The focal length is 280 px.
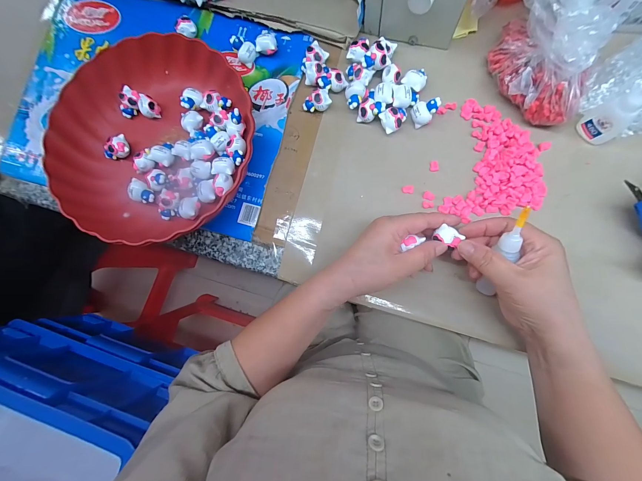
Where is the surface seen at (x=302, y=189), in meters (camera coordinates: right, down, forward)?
(-0.023, -0.063, 0.341)

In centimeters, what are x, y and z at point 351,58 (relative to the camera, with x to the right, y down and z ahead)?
(3.8, -22.4, 34.1)

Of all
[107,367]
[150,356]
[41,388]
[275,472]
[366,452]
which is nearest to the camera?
[275,472]

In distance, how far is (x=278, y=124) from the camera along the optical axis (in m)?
0.35

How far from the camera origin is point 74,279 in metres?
0.70

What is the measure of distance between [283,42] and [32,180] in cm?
40.7

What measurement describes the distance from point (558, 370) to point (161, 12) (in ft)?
2.08

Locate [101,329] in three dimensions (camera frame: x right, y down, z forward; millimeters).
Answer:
(-491, 200, 619)

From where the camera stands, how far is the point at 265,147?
1.141 feet

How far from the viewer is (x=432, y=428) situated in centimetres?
21.7

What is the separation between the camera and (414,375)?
310 millimetres

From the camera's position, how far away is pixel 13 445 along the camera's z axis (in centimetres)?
46.9

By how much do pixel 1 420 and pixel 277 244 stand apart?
0.57m

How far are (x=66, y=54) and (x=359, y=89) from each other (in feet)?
1.42

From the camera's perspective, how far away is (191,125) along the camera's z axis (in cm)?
33.8

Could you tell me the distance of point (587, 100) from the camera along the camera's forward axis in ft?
1.00

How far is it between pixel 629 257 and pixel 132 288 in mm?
1576

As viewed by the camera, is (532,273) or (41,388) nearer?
(532,273)

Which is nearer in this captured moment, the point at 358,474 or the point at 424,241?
the point at 358,474

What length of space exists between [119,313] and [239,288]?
624mm

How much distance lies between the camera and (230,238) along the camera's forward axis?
351 mm

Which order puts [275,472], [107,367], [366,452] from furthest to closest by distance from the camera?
[107,367] > [366,452] > [275,472]

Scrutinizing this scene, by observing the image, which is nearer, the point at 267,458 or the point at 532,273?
the point at 267,458
